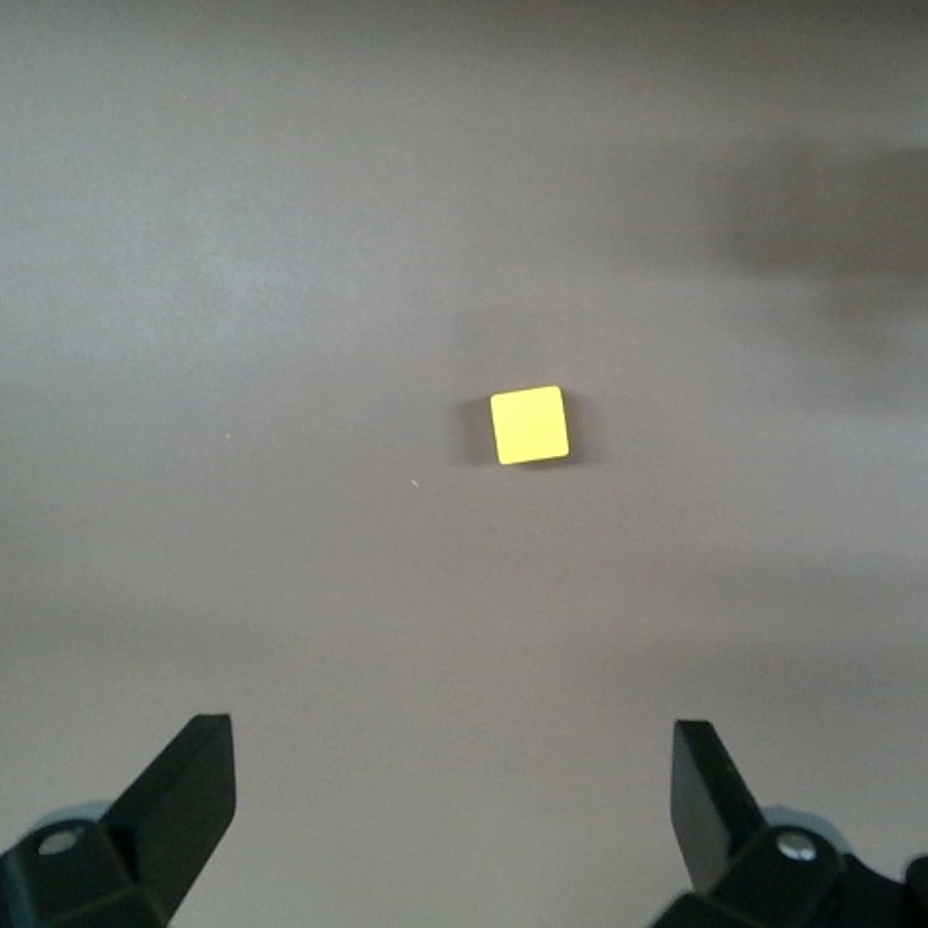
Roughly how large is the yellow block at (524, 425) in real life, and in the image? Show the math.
Actual size ≈ 4.9 cm
Endpoints: (496, 430), (565, 420)
Size in the image = sqrt((565 - 496)^2 + (430 - 420)^2) = 70 px
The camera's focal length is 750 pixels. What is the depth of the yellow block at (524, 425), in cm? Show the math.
Distance = focal length * actual size / size in the image = 750 * 4.9 / 70 = 52.5 cm
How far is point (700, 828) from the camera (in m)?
0.127
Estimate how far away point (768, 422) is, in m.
0.573
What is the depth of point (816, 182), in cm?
55.3
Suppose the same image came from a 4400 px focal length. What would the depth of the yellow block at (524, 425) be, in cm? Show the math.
Distance = focal length * actual size / size in the image = 4400 * 4.9 / 70 = 308.0 cm
